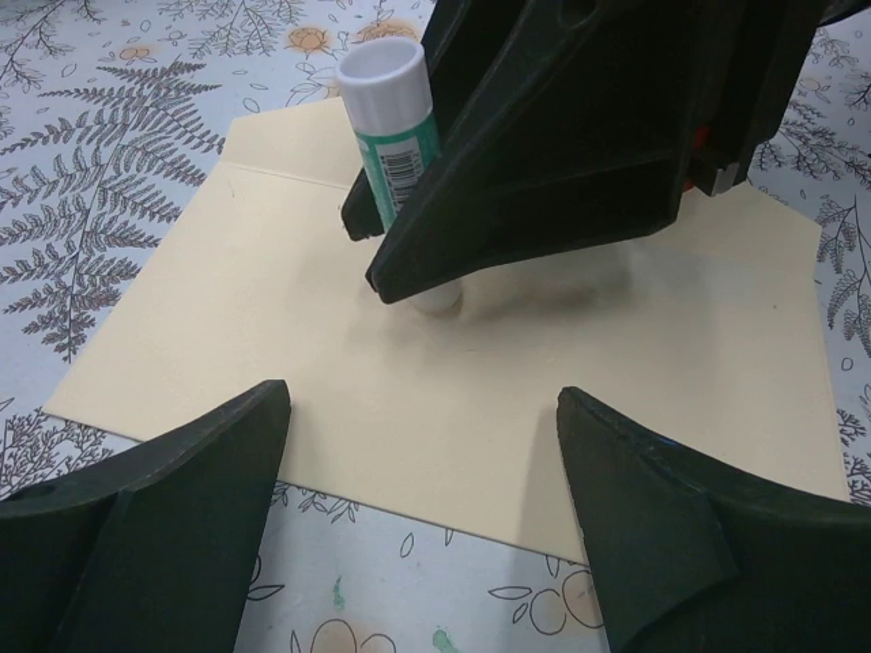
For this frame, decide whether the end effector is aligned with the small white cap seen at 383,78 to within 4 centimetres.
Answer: Nope
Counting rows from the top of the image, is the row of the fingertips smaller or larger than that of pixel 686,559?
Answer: Smaller
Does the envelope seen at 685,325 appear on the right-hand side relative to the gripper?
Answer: Yep
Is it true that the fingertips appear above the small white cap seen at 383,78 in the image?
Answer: Nope
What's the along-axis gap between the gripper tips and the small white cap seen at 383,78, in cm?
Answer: 2.5 centimetres
